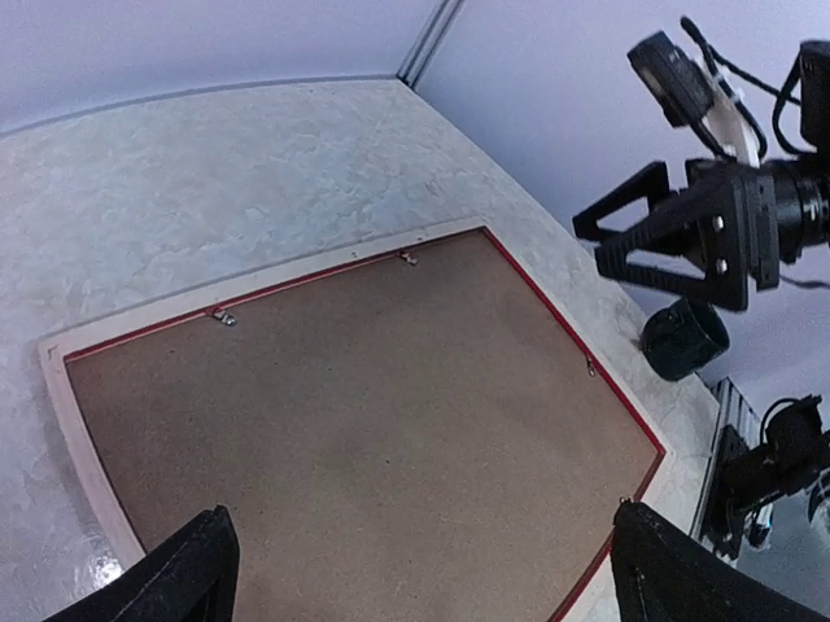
The horizontal offset in the image from the tool tip to the backing board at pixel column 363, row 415 is 3.5 centimeters left.
The backing board lies ahead of the gripper tips, along the gripper axis, by 17.2 centimeters.
